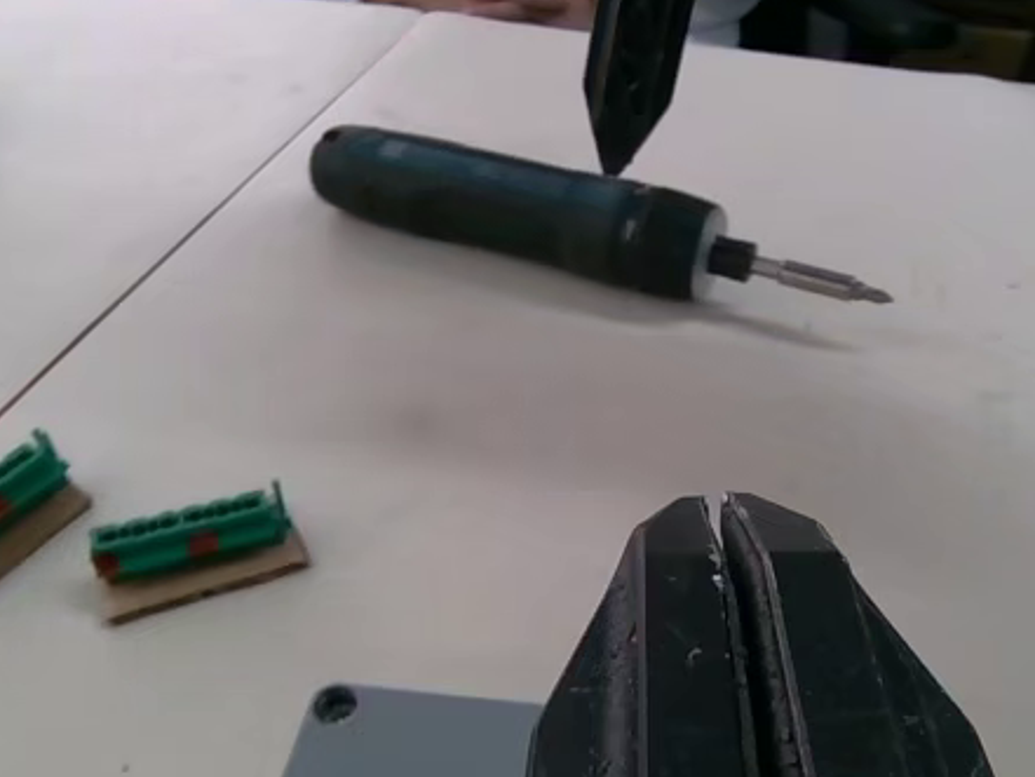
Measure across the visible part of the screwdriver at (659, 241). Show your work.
Real size ≈ 23.8 cm
Opposite edges: (310, 159), (888, 295)
Apparent size = sqrt((888 - 310)^2 + (295 - 159)^2) = 594 px
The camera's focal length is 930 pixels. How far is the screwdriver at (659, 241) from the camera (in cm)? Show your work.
Distance from the camera = focal length * real size / apparent size = 930 * 23.8 / 594 = 37.3 cm
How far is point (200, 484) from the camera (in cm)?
27.5
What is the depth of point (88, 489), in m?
0.271
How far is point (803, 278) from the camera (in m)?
0.353
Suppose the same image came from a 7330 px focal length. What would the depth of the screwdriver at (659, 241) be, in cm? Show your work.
Distance from the camera = focal length * real size / apparent size = 7330 * 23.8 / 594 = 293.7 cm
